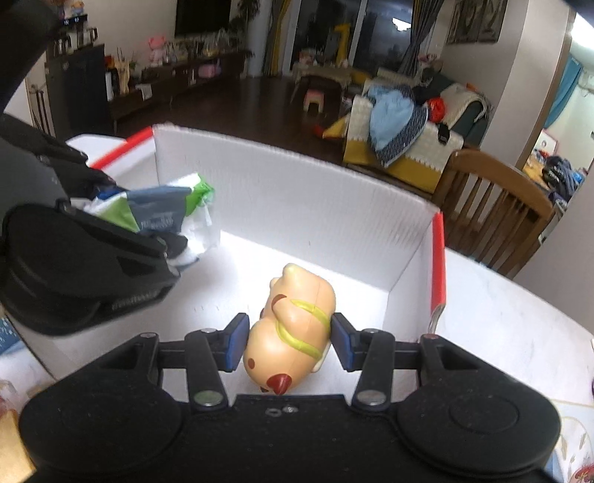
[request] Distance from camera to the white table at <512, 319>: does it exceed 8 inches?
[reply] Yes.
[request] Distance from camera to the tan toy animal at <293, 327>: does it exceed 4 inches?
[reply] Yes.
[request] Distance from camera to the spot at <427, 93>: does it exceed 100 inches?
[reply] No.
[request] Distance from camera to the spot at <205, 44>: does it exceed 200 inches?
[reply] No.
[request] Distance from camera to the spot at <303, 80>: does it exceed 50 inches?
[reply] Yes.
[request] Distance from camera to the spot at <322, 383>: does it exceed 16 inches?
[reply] No.
